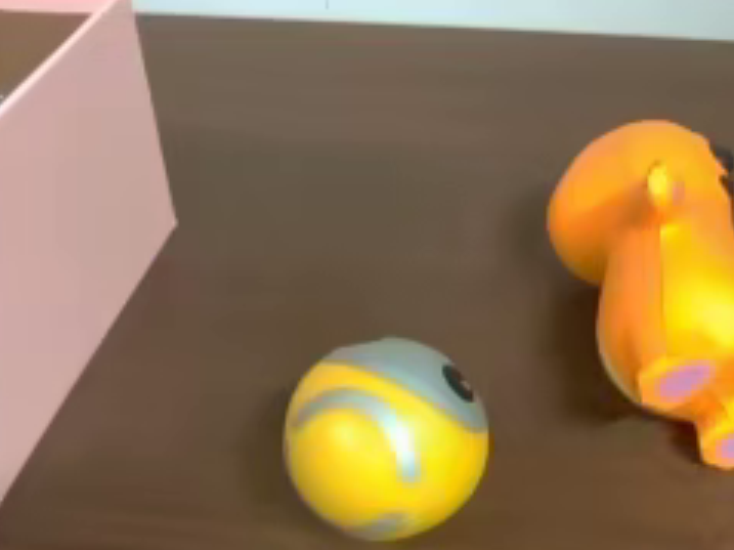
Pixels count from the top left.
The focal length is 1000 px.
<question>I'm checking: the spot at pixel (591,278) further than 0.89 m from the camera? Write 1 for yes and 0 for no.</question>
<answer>0</answer>
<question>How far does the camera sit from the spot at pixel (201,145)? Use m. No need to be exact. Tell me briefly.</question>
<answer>I'd say 0.50 m.</answer>
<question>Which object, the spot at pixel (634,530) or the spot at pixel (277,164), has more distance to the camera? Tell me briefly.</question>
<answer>The spot at pixel (277,164) is the farther one.</answer>
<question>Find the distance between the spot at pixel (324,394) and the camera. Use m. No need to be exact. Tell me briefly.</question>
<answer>The depth is 0.27 m.</answer>
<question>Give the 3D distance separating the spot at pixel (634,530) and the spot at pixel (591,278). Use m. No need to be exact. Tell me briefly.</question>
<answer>0.11 m or so.</answer>
